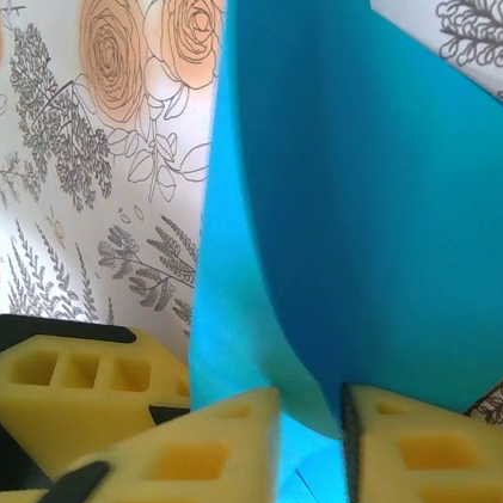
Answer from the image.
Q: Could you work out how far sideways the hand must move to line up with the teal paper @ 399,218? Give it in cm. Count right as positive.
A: +1.3
